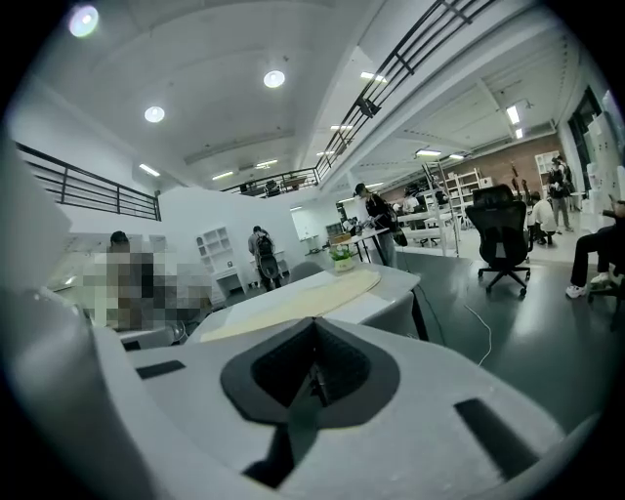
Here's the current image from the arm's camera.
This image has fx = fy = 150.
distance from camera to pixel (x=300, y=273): 4 ft
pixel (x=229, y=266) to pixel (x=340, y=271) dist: 13 ft
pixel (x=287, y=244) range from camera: 14 ft
